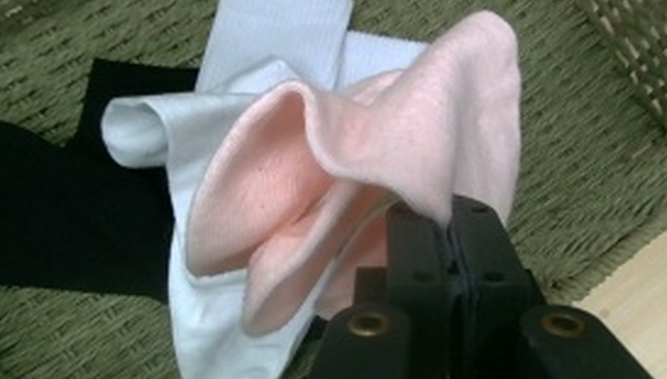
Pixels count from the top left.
(1) Camera-to-point at [379, 319] range? Use a full sentence.
Solution: The distance from the camera to the point at [379, 319] is 7.2 cm.
(2) Camera-to-point at [651, 25] range? Use a full sentence.
Solution: The distance from the camera to the point at [651, 25] is 27.0 cm.
(3) Camera-to-point at [370, 52] range? Use a full sentence.
Solution: The distance from the camera to the point at [370, 52] is 28.8 cm.
(4) Camera-to-point at [111, 201] range? Use a full sentence.
Solution: The distance from the camera to the point at [111, 201] is 25.5 cm.
(5) Camera-to-point at [162, 165] range? Use a full sentence.
Solution: The distance from the camera to the point at [162, 165] is 26.6 cm.
(6) Camera-to-point at [484, 270] range? Use a full sentence.
Solution: The distance from the camera to the point at [484, 270] is 8.1 cm.
(7) Find the depth of the point at [379, 341]. Use a full sentence.
Solution: The range from the camera to the point at [379, 341] is 6.7 cm.
(8) How far is the point at [379, 319] from the point at [111, 201]? Use a full sentence.
Solution: Between the point at [379, 319] and the point at [111, 201], the distance is 21.3 cm.
